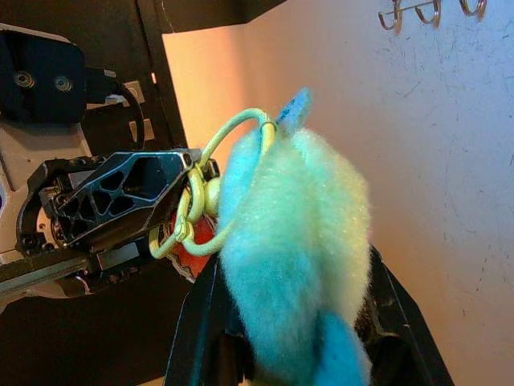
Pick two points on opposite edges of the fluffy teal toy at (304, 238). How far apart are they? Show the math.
Real span ≈ 3.0 cm
Endpoints: (227, 238), (367, 238)
Span in pixels = 367 − 227 = 140 px
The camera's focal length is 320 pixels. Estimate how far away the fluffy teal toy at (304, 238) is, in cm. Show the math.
Depth = focal length × real span / span in pixels = 320 × 3.0 / 140 = 6.9 cm
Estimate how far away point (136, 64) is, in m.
0.81
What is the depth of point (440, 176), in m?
0.28
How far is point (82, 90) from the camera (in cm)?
16.1
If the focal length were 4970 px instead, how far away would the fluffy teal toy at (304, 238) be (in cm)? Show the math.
Depth = focal length × real span / span in pixels = 4970 × 3.0 / 140 = 106.5 cm
